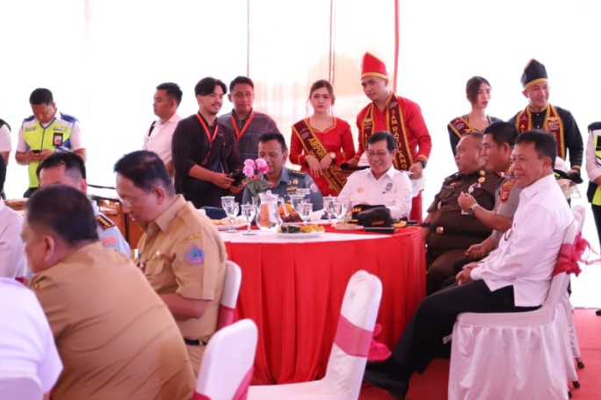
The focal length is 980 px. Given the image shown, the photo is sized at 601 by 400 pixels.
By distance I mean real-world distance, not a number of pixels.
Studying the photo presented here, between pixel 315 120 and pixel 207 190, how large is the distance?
3.11 ft

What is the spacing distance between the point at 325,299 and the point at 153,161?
69.3 inches

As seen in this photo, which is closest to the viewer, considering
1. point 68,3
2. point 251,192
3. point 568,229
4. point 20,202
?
point 568,229

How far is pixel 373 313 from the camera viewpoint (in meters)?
2.92

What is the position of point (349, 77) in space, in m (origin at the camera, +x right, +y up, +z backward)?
(0.37, 0.94, -7.48)

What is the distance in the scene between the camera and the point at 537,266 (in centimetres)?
431

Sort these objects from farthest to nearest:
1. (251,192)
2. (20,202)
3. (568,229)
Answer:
(20,202)
(251,192)
(568,229)

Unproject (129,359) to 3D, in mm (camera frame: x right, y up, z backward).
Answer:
(-391, -365, -2253)

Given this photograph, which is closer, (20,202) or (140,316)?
(140,316)

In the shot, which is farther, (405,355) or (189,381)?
(405,355)

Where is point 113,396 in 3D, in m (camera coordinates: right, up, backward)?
(-0.43, -0.45, -2.27)

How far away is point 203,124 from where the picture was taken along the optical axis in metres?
6.19

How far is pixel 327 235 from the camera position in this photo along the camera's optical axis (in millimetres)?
4838

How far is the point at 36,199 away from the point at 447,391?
2.85m

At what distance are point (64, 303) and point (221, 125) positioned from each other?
412 cm

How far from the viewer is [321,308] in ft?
15.1

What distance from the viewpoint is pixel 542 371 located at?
4.32 meters

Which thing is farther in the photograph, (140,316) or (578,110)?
(578,110)

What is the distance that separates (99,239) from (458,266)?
10.8 feet

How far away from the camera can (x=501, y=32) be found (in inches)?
287

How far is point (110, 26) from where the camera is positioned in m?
8.37

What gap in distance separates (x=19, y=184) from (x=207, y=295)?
627 cm

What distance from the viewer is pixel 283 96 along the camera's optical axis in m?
7.64
